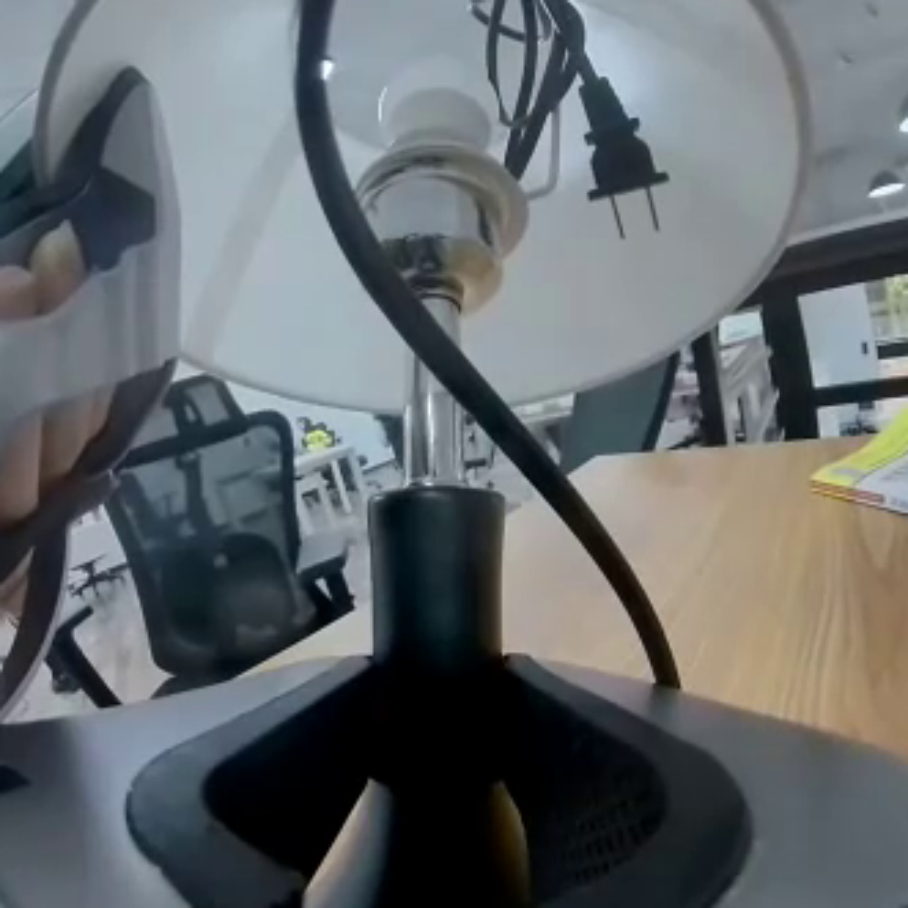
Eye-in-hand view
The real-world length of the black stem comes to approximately 5 cm.
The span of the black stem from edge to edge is 3 cm.
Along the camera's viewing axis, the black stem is 10 cm out.
